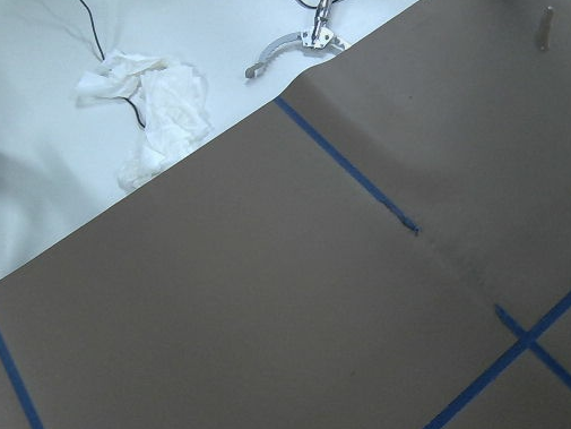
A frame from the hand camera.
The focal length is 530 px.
pixel (7, 6) depth from viewpoint	0.957 m
pixel (563, 337) z-depth	0.471 m
pixel (447, 231) distance from viewpoint	0.538 m
pixel (563, 337) to pixel (37, 265) dist	0.536 m
camera-to-pixel (137, 359) distance	0.511 m
camera-to-pixel (361, 183) distance	0.579 m
distance from pixel (7, 6) to pixel (170, 286)	0.707 m
